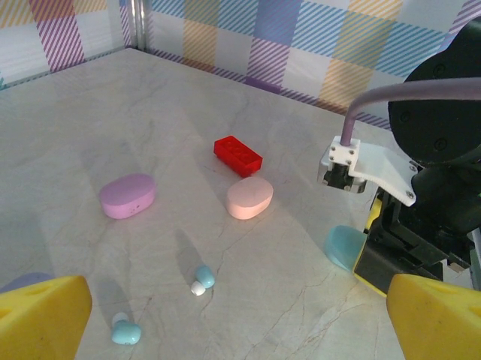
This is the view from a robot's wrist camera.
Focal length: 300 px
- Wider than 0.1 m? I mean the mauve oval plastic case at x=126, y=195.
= no
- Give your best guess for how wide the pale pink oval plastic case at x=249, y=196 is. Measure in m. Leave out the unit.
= 0.044
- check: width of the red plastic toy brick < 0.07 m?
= yes
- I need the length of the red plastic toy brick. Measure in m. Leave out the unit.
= 0.070
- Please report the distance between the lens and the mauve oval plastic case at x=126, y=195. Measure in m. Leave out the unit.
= 0.305
